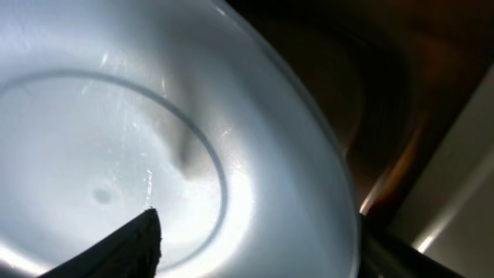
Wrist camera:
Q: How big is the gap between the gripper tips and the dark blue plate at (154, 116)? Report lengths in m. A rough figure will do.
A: About 0.06 metres
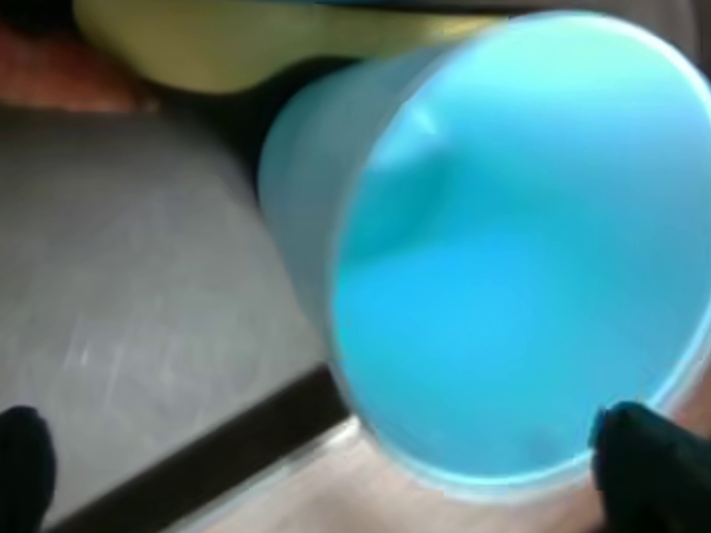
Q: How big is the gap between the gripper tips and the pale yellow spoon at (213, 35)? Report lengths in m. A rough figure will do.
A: About 0.10 metres
